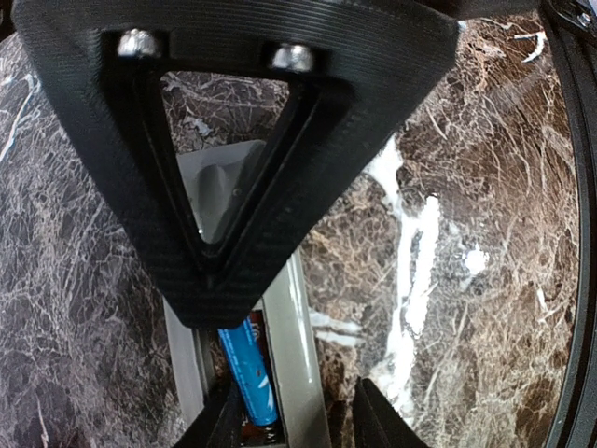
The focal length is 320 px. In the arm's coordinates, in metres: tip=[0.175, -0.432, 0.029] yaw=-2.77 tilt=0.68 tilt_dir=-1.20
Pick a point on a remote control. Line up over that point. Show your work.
Remote control: at (296, 328)
Spot straight below the gripper: (298, 394)
Gap right in the image ≈ -0.001 m
Gap up in the image ≈ 0.022 m
Image right, in the arm's axes = (cos(yaw), sin(yaw)) = (cos(-2.77), sin(-2.77)) = (-0.932, -0.363)
Image up, in the arm's axes = (-sin(yaw), cos(yaw)) = (0.363, -0.932)
Move = gap right × image right + gap up × image up = -0.001 × (-0.932, -0.363) + 0.022 × (0.363, -0.932) = (0.009, -0.020) m
New position = tip + move = (0.175, -0.432) + (0.009, -0.020) = (0.184, -0.452) m
Length of the move = √(0.009² + (-0.020)²) = 0.022 m
Lined up already (within 0.02 m)? 0.022 ≥ 0.02, so no
